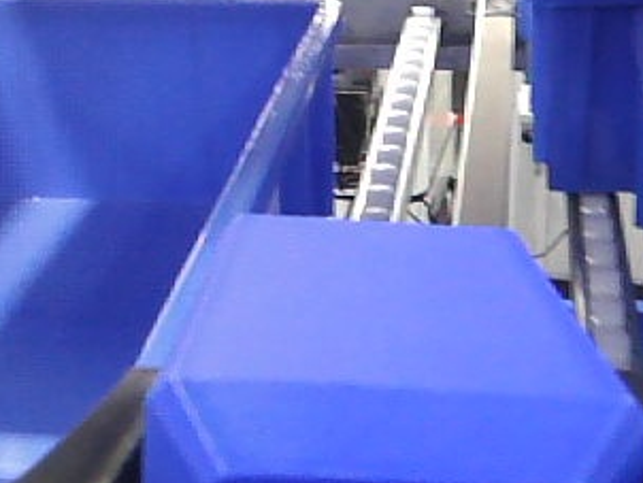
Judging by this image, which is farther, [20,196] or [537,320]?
[20,196]

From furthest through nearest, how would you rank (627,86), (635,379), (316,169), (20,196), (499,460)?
1. (20,196)
2. (627,86)
3. (316,169)
4. (635,379)
5. (499,460)

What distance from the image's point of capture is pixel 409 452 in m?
0.086

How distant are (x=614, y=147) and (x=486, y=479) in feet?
2.264

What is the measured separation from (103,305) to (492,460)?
60.9 cm

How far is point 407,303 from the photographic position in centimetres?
11.7

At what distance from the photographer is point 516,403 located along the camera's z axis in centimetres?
9.2

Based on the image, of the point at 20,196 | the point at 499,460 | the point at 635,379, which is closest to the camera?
the point at 499,460

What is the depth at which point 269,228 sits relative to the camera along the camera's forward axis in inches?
5.79

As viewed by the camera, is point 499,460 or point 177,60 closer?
point 499,460

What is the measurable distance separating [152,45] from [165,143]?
0.073 m

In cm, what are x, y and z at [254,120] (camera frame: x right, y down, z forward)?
(-4.7, -8.7, 75.1)

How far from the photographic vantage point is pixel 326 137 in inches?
25.70

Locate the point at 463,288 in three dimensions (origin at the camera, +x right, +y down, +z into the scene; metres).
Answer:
(0.017, 0.006, 0.123)

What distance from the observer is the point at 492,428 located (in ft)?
0.293

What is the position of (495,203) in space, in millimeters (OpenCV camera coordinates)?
(126, -27, 755)

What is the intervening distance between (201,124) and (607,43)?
0.291 meters

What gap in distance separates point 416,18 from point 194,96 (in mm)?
478

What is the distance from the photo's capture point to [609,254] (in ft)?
2.393

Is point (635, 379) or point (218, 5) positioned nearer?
point (635, 379)

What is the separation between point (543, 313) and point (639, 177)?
630mm

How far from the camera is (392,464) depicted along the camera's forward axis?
0.084 metres

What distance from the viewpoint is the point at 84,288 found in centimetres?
70.1
